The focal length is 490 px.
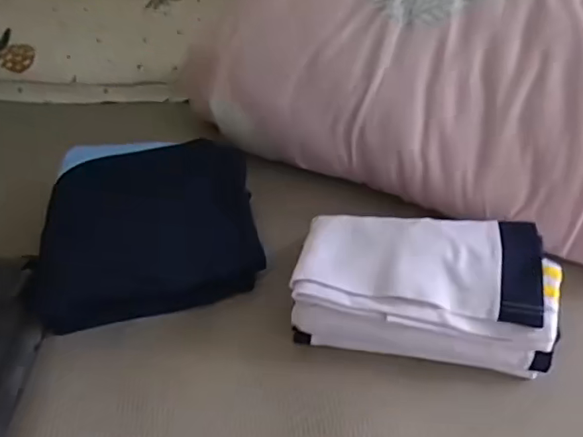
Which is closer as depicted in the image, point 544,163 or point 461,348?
point 461,348

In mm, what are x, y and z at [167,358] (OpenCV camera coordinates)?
(-133, 150, 527)

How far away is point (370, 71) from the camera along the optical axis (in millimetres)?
625

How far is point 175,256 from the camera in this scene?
1.867 ft

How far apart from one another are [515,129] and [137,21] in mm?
806

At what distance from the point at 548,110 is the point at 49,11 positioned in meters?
1.045

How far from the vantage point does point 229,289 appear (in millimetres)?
608

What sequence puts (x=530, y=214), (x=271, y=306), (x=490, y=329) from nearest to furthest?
(x=490, y=329), (x=530, y=214), (x=271, y=306)

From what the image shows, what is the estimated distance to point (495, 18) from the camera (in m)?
0.607

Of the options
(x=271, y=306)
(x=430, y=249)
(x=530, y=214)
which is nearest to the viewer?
(x=430, y=249)

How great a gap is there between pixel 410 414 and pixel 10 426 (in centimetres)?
40.1

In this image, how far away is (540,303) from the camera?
458 mm

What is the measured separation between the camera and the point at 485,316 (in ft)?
1.518

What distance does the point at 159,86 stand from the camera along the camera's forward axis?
3.076 ft

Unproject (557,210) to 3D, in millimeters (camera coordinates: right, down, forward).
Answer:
(301, -9, 553)

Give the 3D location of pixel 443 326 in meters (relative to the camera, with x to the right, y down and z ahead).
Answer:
(0.145, 0.103, 0.466)

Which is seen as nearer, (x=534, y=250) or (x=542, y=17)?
(x=534, y=250)

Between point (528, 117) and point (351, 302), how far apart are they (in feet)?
0.996

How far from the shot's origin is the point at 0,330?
0.505 m

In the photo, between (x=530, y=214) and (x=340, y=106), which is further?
(x=340, y=106)

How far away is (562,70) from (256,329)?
0.472 m

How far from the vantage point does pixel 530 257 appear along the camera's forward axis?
1.594ft

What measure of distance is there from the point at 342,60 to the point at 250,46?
0.143 meters
